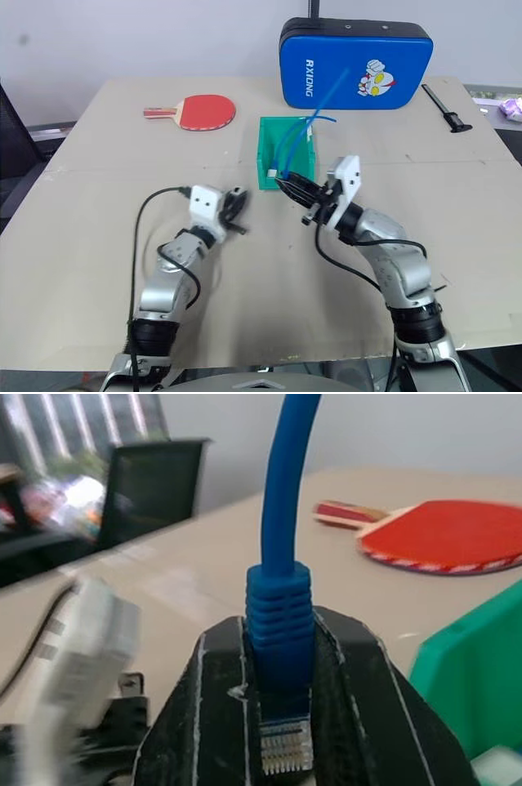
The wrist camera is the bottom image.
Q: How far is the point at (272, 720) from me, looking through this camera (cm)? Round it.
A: 9 cm
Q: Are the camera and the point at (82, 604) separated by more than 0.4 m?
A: no
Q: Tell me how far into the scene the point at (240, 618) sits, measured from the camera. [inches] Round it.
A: 4 in
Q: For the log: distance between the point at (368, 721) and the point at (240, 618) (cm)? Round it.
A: 3 cm
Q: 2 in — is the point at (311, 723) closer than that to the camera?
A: no
